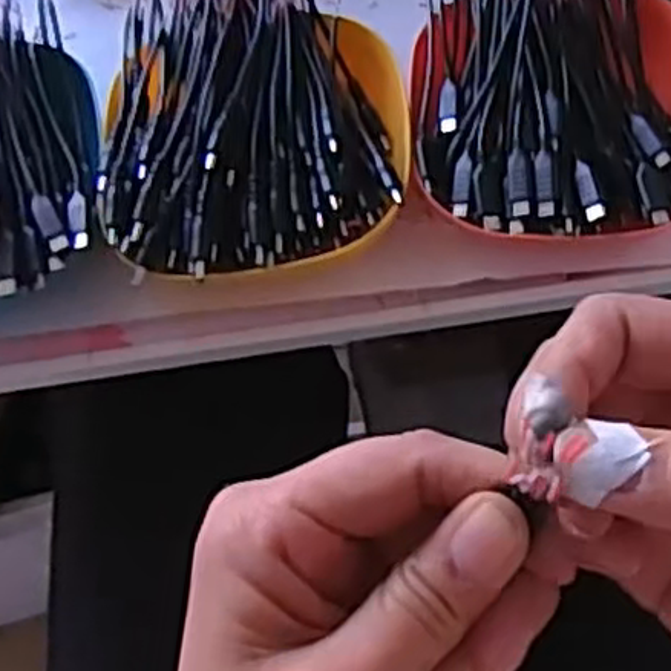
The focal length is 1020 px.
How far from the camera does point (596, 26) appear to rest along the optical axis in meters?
0.457

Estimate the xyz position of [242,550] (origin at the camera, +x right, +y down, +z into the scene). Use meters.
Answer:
(-0.019, 0.046, 0.230)

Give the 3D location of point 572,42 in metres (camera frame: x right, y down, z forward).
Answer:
(0.107, -0.133, 0.447)

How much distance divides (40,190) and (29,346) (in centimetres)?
6.7

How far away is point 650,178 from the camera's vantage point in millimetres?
422

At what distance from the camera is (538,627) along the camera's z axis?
23.1 cm

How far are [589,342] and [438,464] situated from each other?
0.045 m

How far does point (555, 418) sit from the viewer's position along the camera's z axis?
0.726 ft

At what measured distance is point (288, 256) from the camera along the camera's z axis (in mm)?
434

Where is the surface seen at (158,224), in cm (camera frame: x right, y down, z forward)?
(-7.2, -4.6, 43.2)

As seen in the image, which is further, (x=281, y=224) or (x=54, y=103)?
(x=54, y=103)

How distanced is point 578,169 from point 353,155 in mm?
97

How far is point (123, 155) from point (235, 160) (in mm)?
52

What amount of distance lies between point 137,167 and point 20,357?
0.097 metres

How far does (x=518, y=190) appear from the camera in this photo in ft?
1.387

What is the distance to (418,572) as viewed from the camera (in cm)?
22.7

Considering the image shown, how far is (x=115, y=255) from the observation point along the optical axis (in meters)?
0.437

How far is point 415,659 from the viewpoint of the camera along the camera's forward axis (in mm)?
223

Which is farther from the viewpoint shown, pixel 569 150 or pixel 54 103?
pixel 54 103

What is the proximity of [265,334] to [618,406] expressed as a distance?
216 mm

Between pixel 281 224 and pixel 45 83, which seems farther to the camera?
pixel 45 83
